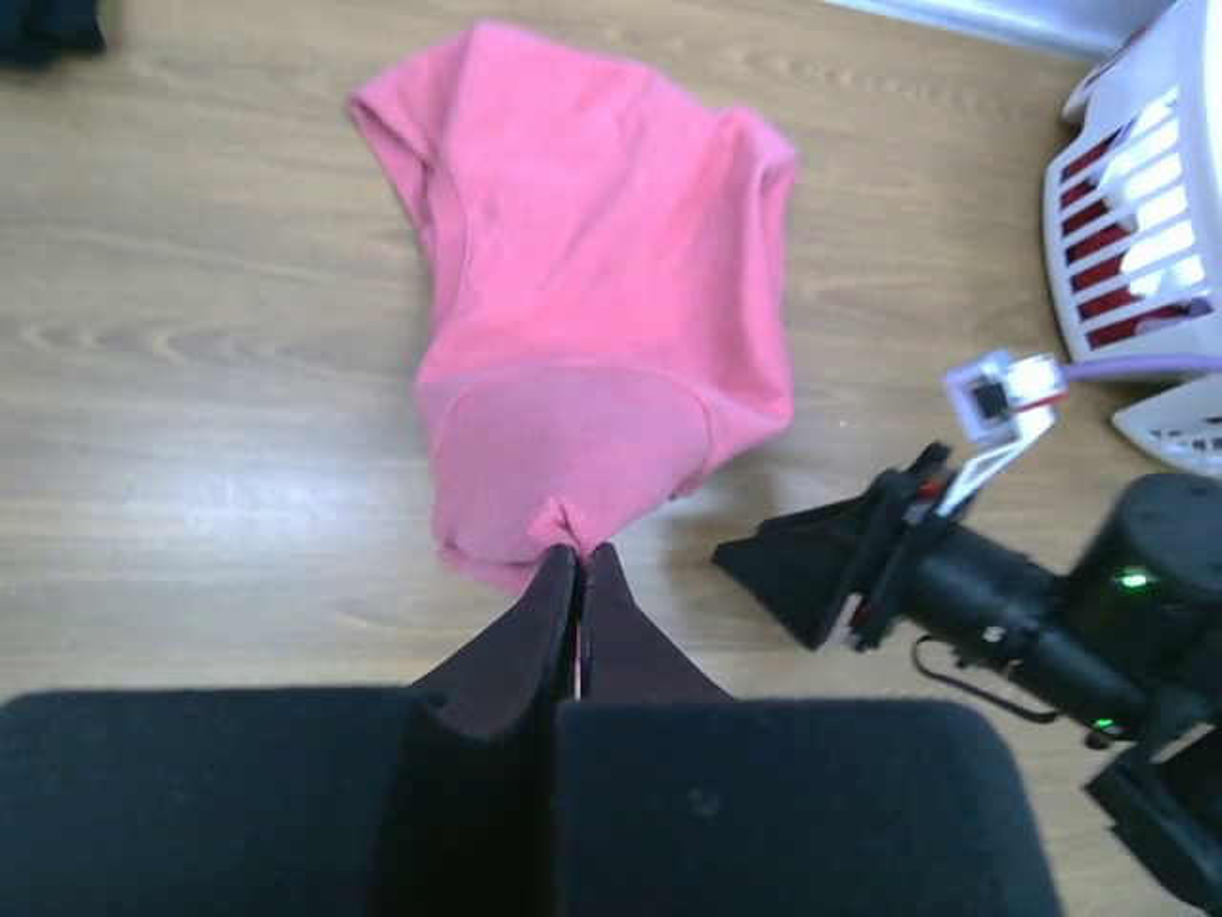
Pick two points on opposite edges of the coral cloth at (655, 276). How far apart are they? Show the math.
Physical size: about 23.0 cm
Opposite edges: (433, 320), (782, 252)
Apparent size = sqrt((782 - 433)^2 + (320 - 252)^2) = 356 px
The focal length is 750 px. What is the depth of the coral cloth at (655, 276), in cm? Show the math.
Distance = focal length * physical size / apparent size = 750 * 23.0 / 356 = 48.5 cm
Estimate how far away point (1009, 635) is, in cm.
33.3
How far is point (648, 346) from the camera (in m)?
0.448
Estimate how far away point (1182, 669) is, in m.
0.280
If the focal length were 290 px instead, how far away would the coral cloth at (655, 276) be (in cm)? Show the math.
Distance = focal length * physical size / apparent size = 290 * 23.0 / 356 = 18.7 cm
